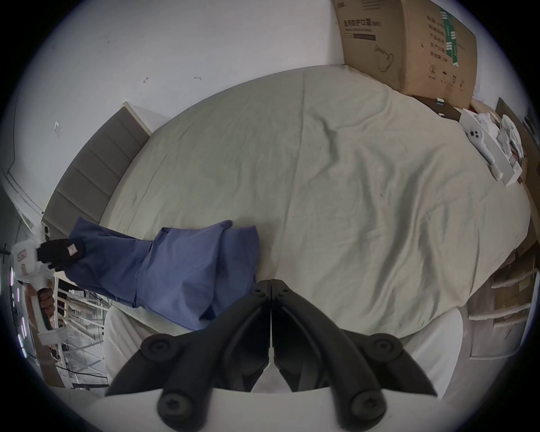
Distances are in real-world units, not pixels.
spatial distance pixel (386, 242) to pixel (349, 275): 6.4 centimetres
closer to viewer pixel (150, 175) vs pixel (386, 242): Pixel (386, 242)
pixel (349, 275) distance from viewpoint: 16.1 centimetres
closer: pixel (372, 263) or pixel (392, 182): Pixel (372, 263)
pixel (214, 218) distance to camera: 26.1 centimetres
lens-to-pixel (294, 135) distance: 30.8 centimetres
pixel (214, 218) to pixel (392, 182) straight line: 29.5 centimetres
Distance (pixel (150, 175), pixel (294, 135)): 51.2 centimetres
